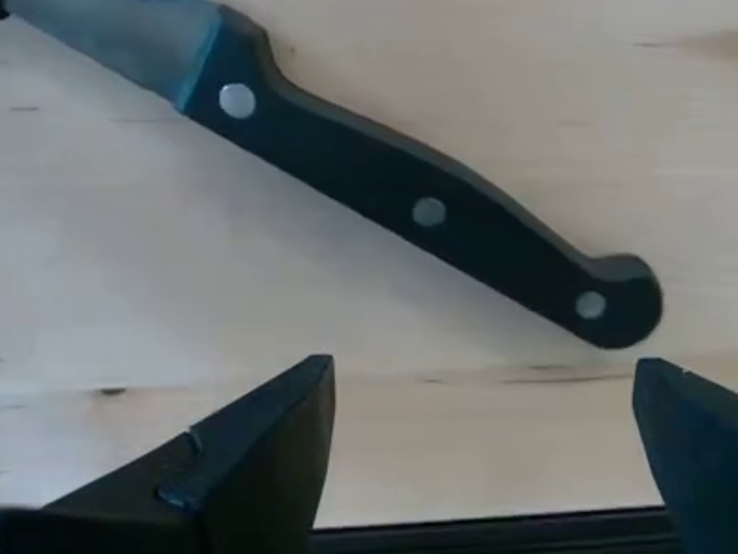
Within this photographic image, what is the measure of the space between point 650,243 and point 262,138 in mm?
85

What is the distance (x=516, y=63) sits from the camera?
11.2 cm

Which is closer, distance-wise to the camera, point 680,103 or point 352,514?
point 680,103

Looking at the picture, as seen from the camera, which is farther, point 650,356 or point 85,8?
point 650,356

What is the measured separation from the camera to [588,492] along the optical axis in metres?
0.164

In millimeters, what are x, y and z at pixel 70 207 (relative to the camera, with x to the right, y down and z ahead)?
(-62, -15, 132)

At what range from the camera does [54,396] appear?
156mm

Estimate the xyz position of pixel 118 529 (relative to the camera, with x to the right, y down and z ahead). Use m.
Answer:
(-0.018, 0.018, 0.045)

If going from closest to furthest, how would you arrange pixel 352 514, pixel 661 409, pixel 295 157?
pixel 661 409 < pixel 295 157 < pixel 352 514

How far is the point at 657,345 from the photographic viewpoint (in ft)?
0.457

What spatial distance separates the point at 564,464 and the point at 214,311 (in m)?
0.101

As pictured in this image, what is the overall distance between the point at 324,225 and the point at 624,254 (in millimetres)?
67

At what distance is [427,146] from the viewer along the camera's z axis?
11.9 cm

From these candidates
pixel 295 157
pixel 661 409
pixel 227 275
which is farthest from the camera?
pixel 227 275

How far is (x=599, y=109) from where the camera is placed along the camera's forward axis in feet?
0.376

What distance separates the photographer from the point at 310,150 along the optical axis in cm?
11.0

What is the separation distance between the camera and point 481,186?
115mm

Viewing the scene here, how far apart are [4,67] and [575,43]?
10.8 centimetres

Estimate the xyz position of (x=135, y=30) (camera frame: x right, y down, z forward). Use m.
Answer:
(-0.039, -0.042, 0.106)

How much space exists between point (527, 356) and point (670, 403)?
59 mm

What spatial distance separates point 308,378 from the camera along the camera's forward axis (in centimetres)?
9.2

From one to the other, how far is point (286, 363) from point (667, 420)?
0.295ft
